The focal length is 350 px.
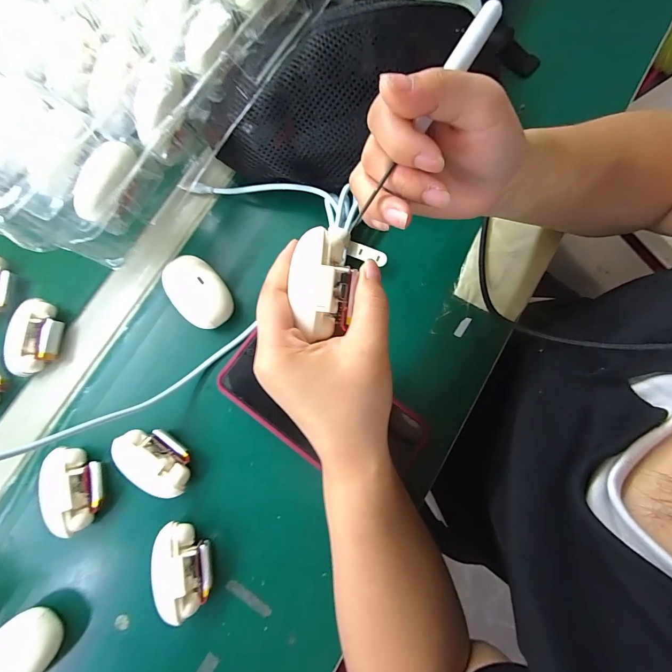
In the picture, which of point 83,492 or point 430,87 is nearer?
point 430,87

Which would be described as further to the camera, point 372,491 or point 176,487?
point 176,487

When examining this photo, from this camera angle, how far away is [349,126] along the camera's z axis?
282 millimetres

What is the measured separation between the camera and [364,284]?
20.0cm

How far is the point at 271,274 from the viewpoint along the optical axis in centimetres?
20.5

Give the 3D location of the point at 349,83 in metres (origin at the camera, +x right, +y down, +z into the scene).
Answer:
(0.011, -0.198, 0.269)

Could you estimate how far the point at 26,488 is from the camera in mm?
295

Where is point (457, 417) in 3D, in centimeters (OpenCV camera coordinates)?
(10.1, 6.7, 28.8)

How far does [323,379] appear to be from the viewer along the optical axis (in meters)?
0.185

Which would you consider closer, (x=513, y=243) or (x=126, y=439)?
(x=126, y=439)

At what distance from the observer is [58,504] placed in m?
0.266

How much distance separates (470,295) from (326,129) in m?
0.186

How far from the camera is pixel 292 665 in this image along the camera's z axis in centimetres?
26.2

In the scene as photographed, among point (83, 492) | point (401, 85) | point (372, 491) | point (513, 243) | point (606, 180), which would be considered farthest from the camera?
point (513, 243)

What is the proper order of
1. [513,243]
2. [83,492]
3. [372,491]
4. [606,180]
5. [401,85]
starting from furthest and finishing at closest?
1. [513,243]
2. [83,492]
3. [606,180]
4. [372,491]
5. [401,85]

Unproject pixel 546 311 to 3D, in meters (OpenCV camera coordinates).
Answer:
(0.193, -0.022, 0.316)

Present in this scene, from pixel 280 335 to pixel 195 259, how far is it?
0.160 meters

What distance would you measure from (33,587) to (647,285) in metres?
0.522

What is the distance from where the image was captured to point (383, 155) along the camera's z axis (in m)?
0.184

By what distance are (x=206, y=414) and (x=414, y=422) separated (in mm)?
177

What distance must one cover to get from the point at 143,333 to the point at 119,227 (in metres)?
0.092

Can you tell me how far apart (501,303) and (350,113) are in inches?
8.07

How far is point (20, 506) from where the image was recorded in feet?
0.961
